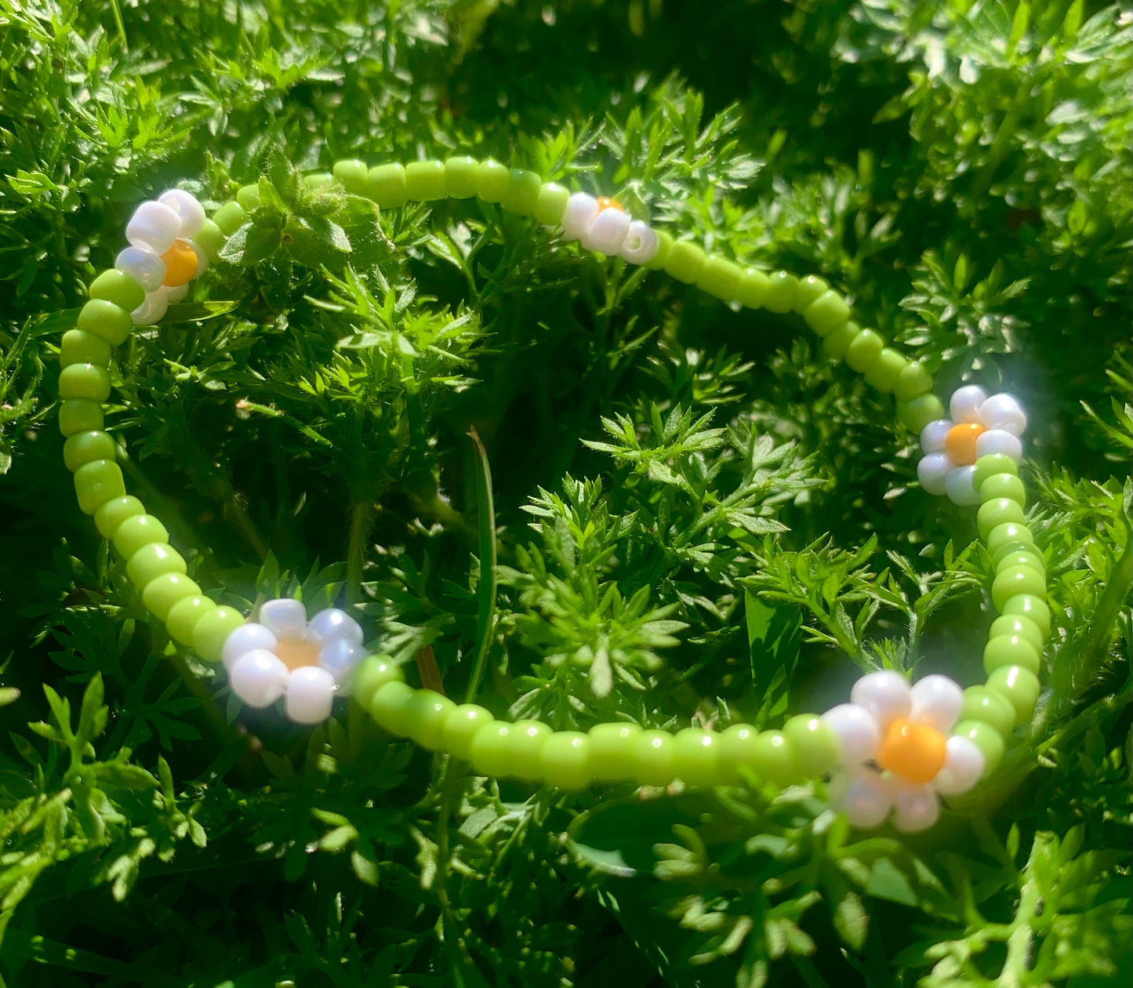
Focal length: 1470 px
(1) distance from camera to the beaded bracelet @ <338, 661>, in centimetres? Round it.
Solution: 9 cm
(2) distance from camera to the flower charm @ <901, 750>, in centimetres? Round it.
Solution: 8 cm
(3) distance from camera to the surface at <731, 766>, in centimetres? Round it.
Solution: 8 cm
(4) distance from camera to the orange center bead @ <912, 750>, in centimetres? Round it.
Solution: 8 cm
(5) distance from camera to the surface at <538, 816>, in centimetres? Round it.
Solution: 9 cm
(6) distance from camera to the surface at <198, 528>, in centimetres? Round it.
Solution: 10 cm
